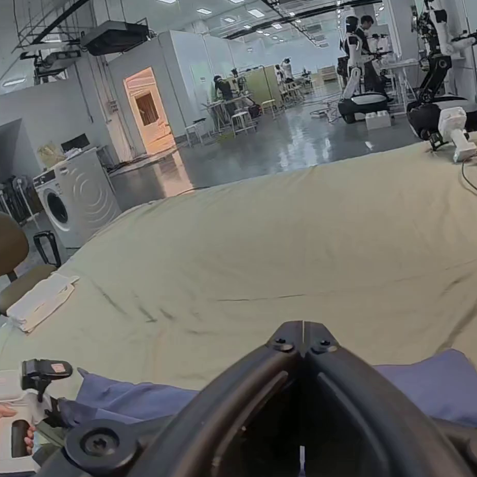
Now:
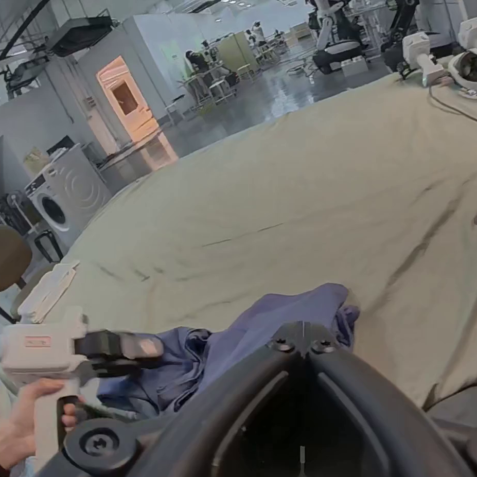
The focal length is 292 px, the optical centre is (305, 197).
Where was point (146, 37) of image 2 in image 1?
[179, 54]
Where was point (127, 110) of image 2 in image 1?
[147, 121]
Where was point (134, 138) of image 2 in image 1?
[148, 150]
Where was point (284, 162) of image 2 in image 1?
[309, 223]
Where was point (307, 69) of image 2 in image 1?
[330, 114]
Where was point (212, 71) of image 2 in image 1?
[236, 100]
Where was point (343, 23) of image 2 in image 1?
[370, 74]
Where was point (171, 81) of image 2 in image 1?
[195, 102]
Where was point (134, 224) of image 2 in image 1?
[142, 253]
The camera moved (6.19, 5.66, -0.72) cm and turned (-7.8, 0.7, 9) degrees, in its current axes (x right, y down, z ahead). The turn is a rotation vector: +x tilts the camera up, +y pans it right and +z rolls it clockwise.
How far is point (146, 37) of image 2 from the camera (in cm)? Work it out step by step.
In image 1: (179, 54)
Lens distortion: too large to triangulate
Estimated depth ≈ 561.6 cm
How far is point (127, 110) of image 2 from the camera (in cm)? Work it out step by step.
In image 1: (147, 121)
Lens distortion: too large to triangulate
Estimated depth ≈ 667.7 cm
